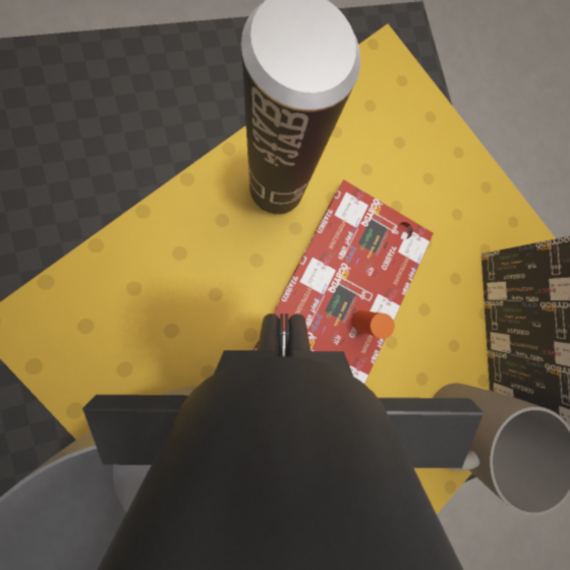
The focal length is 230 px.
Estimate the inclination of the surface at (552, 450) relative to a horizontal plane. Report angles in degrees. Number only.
86
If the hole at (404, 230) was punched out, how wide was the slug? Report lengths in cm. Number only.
1.8
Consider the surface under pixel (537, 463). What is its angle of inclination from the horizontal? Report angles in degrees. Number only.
85
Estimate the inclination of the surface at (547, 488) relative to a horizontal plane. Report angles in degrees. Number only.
87
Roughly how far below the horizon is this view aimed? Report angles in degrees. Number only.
82
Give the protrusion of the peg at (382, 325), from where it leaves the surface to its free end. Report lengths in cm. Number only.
3.7
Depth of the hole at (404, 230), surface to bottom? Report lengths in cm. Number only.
0.8
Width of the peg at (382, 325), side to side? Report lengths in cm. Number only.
2.0
